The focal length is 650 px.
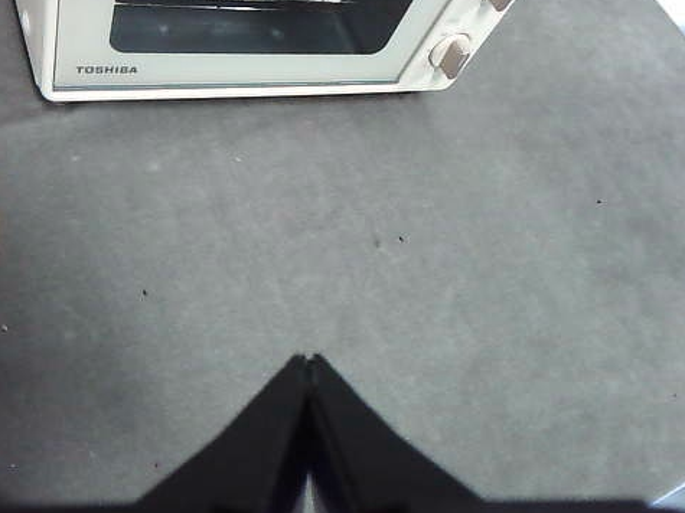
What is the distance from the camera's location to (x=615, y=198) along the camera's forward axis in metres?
0.681

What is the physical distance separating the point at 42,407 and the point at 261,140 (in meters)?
0.270

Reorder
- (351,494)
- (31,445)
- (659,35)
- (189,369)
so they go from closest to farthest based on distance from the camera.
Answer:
(351,494) < (31,445) < (189,369) < (659,35)

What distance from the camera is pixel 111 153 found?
47.7 centimetres

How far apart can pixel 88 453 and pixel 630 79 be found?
740mm

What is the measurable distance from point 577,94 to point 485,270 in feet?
1.015

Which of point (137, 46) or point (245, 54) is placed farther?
point (245, 54)

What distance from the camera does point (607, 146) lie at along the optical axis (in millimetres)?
724

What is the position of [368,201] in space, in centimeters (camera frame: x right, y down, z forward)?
(2.2, -4.7, 54.9)

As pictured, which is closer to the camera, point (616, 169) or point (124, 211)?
point (124, 211)

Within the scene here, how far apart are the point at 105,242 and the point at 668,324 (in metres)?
0.494

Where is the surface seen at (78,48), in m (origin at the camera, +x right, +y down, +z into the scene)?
(-0.172, -0.136, 0.419)

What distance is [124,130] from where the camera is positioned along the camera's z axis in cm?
49.2

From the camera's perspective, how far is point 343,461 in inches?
3.48

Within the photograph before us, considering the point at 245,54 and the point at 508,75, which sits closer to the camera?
the point at 245,54

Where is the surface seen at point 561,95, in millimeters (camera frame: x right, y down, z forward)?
(242, -179, 740)

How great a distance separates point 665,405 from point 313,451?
0.535 m

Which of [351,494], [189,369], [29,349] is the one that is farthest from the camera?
[189,369]

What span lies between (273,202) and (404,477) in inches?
17.19

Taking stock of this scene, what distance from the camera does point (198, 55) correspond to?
1.523ft

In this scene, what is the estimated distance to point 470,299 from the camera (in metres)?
0.539

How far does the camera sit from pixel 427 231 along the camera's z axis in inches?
21.96

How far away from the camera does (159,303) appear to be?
43.1 centimetres
